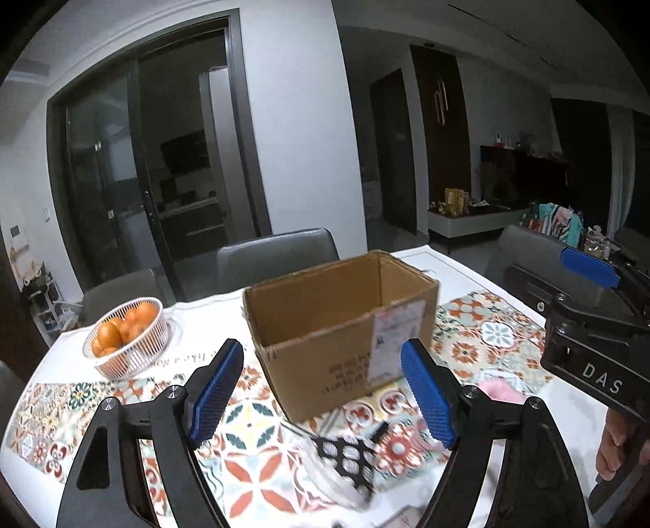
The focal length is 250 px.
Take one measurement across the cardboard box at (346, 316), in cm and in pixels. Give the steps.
Actual span ≈ 19.9 cm
Opposite edges: (325, 264), (376, 388)
Span in the image = √((376 − 325)² + (388 − 264)²) = 134 px
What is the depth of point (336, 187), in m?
1.429
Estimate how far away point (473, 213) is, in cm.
219.8
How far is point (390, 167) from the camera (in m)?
3.068
